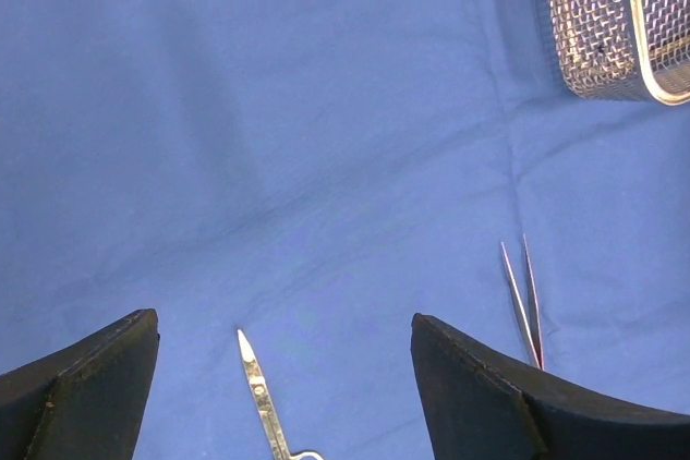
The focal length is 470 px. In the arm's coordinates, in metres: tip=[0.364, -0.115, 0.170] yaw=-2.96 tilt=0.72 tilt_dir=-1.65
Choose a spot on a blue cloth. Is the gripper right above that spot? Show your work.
Blue cloth: pixel (261, 166)
Going straight down, the gripper lands at: (234, 250)
Gap right in the picture ≈ 0.017 m
Gap up in the picture ≈ 0.052 m
Picture right, in the arm's axes = (cos(yaw), sin(yaw)) = (cos(-2.96), sin(-2.96)) = (-0.984, -0.181)
Picture up, in the arm's axes = (-sin(yaw), cos(yaw)) = (0.181, -0.984)
Move = gap right · picture right + gap up · picture up = 0.017 · (-0.984, -0.181) + 0.052 · (0.181, -0.984) = (-0.007, -0.054) m
Target = tip + move = (0.364, -0.115) + (-0.007, -0.054) = (0.357, -0.169) m
Length of the move = √((-0.007)² + (-0.054)²) = 0.054 m
Lined up (within 0.02 m)? 0.054 ≥ 0.02, so no
